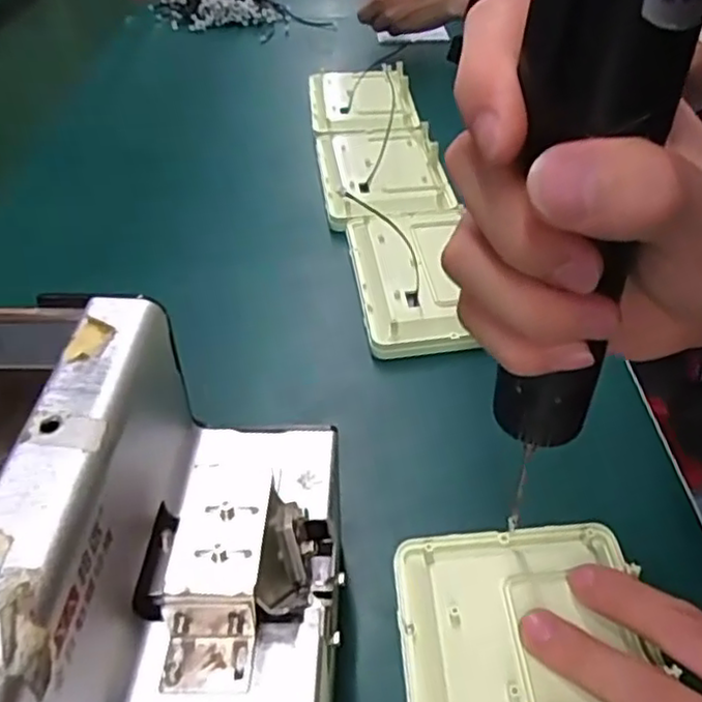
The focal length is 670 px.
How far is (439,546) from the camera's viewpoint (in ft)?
1.015

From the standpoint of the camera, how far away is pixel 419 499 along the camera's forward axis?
1.107 ft

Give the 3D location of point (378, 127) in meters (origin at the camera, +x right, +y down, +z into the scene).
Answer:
(0.025, -0.202, 0.587)

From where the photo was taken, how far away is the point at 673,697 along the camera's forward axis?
0.778 feet

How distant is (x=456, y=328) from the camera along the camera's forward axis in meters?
0.401

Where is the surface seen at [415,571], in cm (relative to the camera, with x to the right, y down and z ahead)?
(2.9, 9.2, 30.0)

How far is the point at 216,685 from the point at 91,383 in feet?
0.303

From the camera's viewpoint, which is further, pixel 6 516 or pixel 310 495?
pixel 310 495

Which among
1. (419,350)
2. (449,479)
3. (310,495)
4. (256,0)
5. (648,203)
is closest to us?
(648,203)

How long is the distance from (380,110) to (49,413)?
0.487 meters

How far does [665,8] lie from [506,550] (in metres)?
0.236

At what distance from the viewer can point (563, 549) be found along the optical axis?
29.9 cm

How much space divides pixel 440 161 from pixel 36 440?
16.73 inches

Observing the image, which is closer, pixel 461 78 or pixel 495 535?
pixel 461 78

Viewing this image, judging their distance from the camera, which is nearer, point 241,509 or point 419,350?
point 241,509

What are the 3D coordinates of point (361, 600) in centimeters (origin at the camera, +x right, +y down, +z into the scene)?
(0.6, 10.6, 30.7)

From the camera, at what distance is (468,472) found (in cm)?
34.4

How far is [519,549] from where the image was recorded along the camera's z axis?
30.6 centimetres

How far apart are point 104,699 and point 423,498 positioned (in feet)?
0.561

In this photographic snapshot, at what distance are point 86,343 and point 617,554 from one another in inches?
9.33

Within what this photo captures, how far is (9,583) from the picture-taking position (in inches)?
6.25

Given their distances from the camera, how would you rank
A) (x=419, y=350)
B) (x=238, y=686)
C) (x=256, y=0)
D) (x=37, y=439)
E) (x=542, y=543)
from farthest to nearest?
(x=256, y=0), (x=419, y=350), (x=542, y=543), (x=238, y=686), (x=37, y=439)

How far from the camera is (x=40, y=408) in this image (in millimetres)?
192
